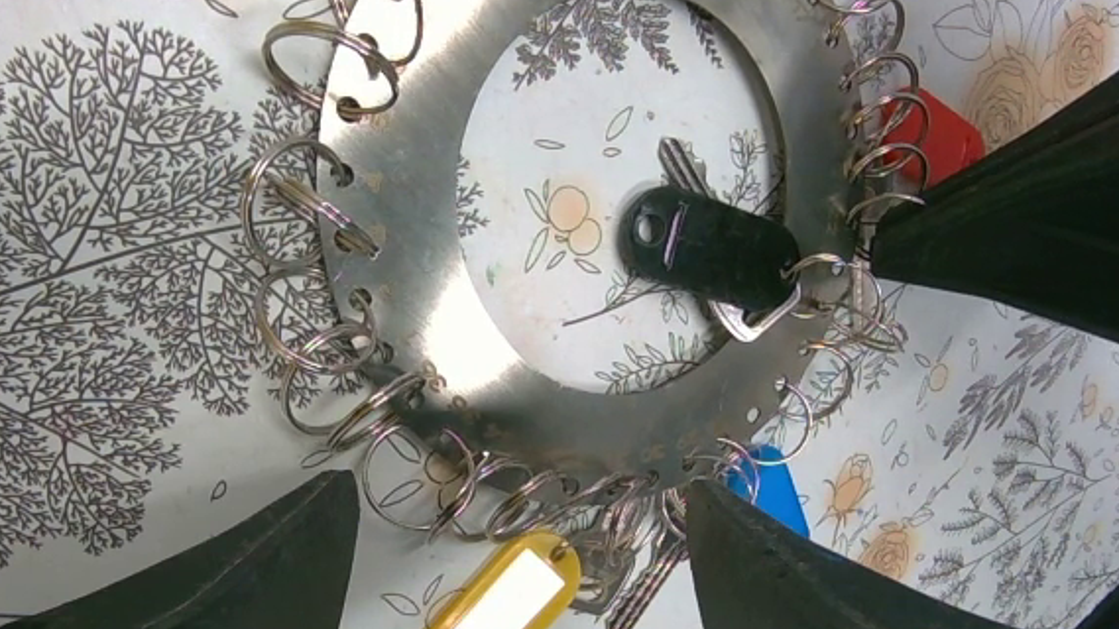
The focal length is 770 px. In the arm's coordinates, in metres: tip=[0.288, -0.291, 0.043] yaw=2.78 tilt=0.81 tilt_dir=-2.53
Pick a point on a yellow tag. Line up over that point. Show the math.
Yellow tag: pixel (496, 616)
Going straight down, the gripper lands at: (468, 464)
Error right in the picture ≈ 0.007 m
Error up in the picture ≈ -0.037 m
Picture right, in the arm's axes = (cos(yaw), sin(yaw)) = (cos(2.78), sin(2.78)) = (-0.935, 0.354)
Picture up, in the arm's axes = (-sin(yaw), cos(yaw)) = (-0.354, -0.935)
Move = error right × picture right + error up × picture up = 0.007 × (-0.935, 0.354) + (-0.037) × (-0.354, -0.935) = (0.007, 0.037) m
Target = tip + move = (0.288, -0.291) + (0.007, 0.037) = (0.295, -0.254) m
Length of the move = √(0.007² + 0.037²) = 0.038 m
Lined up before moving (within 0.02 m)? 0.038 ≥ 0.02, so no
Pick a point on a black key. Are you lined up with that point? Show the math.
Black key: pixel (708, 248)
Going straight down, the gripper lands at: (468, 464)
Error right in the picture ≈ 0.056 m
Error up in the picture ≈ 0.046 m
Picture right, in the arm's axes = (cos(yaw), sin(yaw)) = (cos(2.78), sin(2.78)) = (-0.935, 0.354)
Picture up, in the arm's axes = (-sin(yaw), cos(yaw)) = (-0.354, -0.935)
Move = error right × picture right + error up × picture up = 0.056 × (-0.935, 0.354) + 0.046 × (-0.354, -0.935) = (-0.069, -0.023) m
Target = tip + move = (0.288, -0.291) + (-0.069, -0.023) = (0.219, -0.314) m
Length of the move = √((-0.069)² + (-0.023)²) = 0.073 m
Lined up (within 0.02 m)? 0.073 ≥ 0.02, so no
